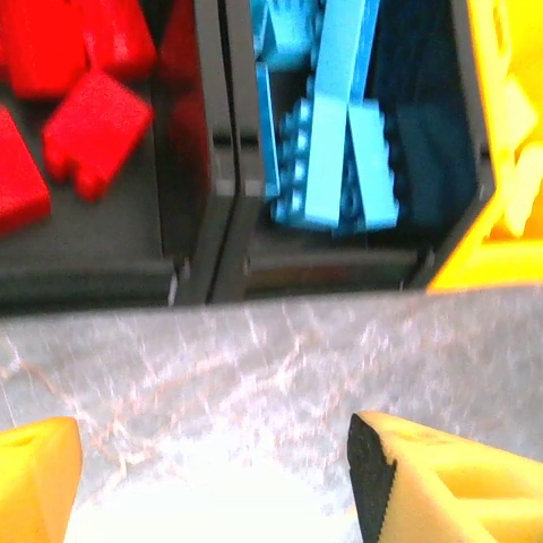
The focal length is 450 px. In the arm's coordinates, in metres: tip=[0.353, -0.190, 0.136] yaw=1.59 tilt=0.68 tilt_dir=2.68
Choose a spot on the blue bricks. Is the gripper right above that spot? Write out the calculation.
Blue bricks: pixel (337, 170)
Going straight down, the gripper lands at: (123, 382)
Offset right in the picture ≈ 0.098 m
Offset up in the picture ≈ 0.100 m
Picture right, in the arm's axes = (cos(yaw), sin(yaw)) = (cos(1.59), sin(1.59)) = (-0.019, 1.000)
Picture up, in the arm's axes = (-sin(yaw), cos(yaw)) = (-1.000, -0.019)
Move = offset right * picture right + offset up * picture up = 0.098 * (-0.019, 1.000) + 0.100 * (-1.000, -0.019) = (-0.102, 0.096) m
Target = tip + move = (0.353, -0.190) + (-0.102, 0.096) = (0.251, -0.094) m
Length of the move = sqrt((-0.102)^2 + 0.096^2) = 0.140 m
Lined up (within 0.02 m)? 0.140 >= 0.02, so no
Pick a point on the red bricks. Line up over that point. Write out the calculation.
Red bricks: pixel (94, 130)
Going straight down, the gripper lands at: (123, 382)
Offset right in the picture ≈ -0.019 m
Offset up in the picture ≈ 0.106 m
Picture right, in the arm's axes = (cos(yaw), sin(yaw)) = (cos(1.59), sin(1.59)) = (-0.019, 1.000)
Picture up, in the arm's axes = (-sin(yaw), cos(yaw)) = (-1.000, -0.019)
Move = offset right * picture right + offset up * picture up = -0.019 * (-0.019, 1.000) + 0.106 * (-1.000, -0.019) = (-0.106, -0.021) m
Target = tip + move = (0.353, -0.190) + (-0.106, -0.021) = (0.247, -0.211) m
Length of the move = sqrt((-0.106)^2 + (-0.021)^2) = 0.108 m
Lined up before the move (within 0.02 m)? 0.108 >= 0.02, so no
